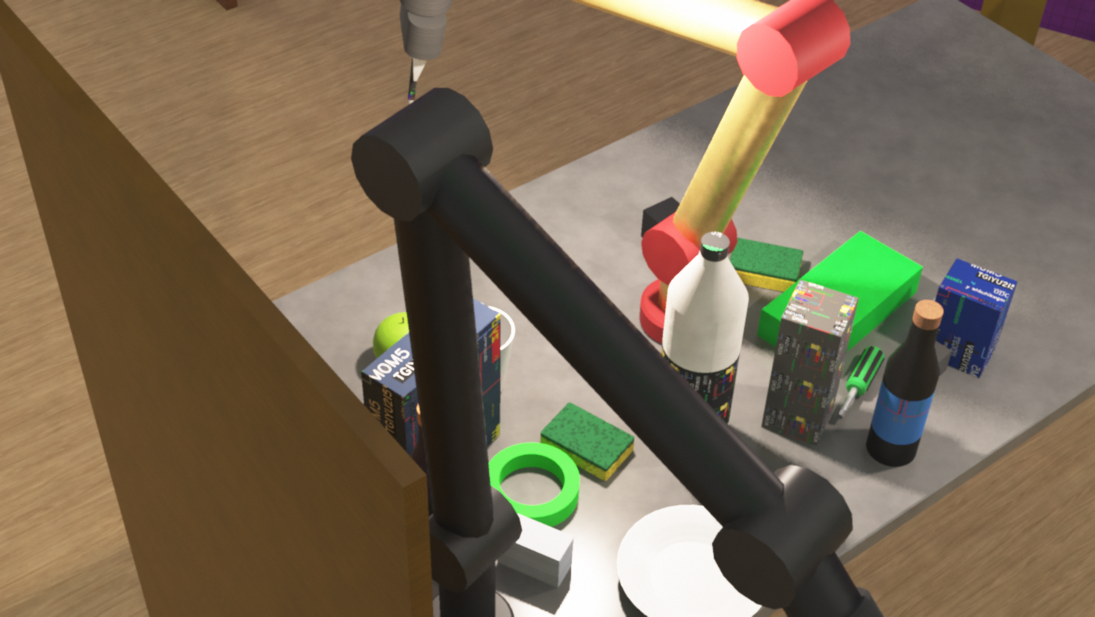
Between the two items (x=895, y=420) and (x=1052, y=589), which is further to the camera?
(x=1052, y=589)

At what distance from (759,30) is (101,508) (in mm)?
1847

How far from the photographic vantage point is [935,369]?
5.627ft

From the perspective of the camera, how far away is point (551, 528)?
1.67 metres

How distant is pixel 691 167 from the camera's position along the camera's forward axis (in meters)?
2.20

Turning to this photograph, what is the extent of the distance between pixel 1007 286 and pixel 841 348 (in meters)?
0.26

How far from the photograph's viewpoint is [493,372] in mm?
1743

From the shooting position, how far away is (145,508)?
1902 millimetres

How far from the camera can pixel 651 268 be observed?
74.47 inches

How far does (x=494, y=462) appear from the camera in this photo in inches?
69.70

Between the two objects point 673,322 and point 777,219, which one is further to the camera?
point 777,219

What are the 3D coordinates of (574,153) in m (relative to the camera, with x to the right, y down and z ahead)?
(0.065, -0.375, 3.717)

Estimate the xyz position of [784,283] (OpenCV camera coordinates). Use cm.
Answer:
(31.0, -3.2, 200.9)

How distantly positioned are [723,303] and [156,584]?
3.011 feet

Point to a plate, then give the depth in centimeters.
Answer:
(677, 567), 169.5 centimeters

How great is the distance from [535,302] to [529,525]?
563 mm

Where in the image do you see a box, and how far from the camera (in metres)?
[972,314], 1.860 metres

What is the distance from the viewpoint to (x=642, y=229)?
208.1 centimetres

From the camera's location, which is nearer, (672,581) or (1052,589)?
(672,581)
